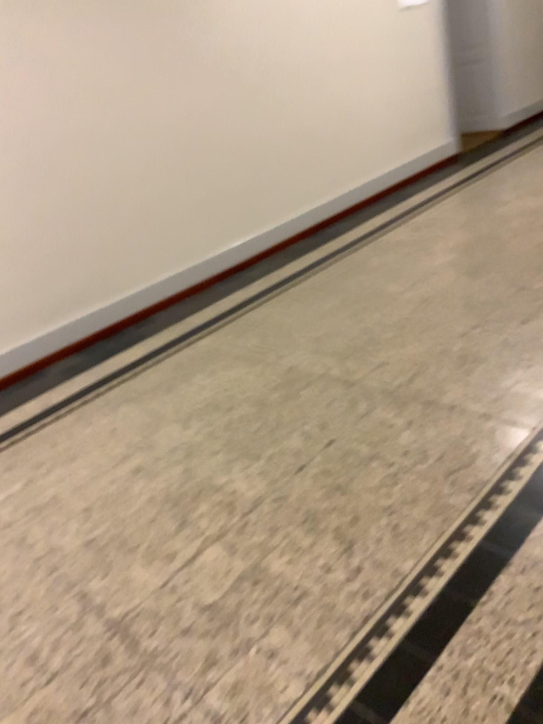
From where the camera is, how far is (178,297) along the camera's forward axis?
442cm

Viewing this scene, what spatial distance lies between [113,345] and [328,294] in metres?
1.40

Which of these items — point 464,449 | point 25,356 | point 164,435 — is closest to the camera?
point 464,449

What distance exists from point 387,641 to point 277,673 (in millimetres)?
287

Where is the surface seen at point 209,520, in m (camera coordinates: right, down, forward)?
(-0.21, 0.58, 2.10)

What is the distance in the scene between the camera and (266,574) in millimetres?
1819

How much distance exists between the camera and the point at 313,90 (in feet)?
16.0

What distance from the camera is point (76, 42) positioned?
11.8ft

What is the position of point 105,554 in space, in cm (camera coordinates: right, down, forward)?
(-56, 68, 207)

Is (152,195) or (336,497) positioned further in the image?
(152,195)

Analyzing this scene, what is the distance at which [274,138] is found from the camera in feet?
15.7

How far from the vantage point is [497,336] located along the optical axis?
2.81 meters

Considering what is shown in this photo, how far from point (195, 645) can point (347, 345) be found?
176 cm

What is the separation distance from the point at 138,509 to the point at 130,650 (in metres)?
0.64

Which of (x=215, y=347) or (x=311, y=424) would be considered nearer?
(x=311, y=424)

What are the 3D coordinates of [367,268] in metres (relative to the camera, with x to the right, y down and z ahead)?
(0.65, -0.57, 4.05)

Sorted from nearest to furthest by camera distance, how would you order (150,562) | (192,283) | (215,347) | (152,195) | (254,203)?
(150,562) < (215,347) < (152,195) < (192,283) < (254,203)

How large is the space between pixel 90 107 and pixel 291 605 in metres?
3.25

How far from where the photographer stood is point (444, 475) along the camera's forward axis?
204cm

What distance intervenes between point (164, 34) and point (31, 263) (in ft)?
5.75

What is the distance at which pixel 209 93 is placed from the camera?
4.36m

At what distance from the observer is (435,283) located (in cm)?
357

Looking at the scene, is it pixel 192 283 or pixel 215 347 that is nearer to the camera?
pixel 215 347
